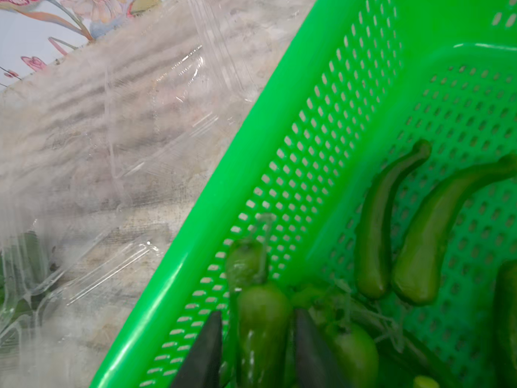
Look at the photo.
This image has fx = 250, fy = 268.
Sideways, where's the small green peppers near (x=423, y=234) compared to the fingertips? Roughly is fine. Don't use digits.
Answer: right: three inches
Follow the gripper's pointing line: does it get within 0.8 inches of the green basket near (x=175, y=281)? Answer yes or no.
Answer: no
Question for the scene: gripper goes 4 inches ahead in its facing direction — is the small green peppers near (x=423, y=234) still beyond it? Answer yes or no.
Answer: no
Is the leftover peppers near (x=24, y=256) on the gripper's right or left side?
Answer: left
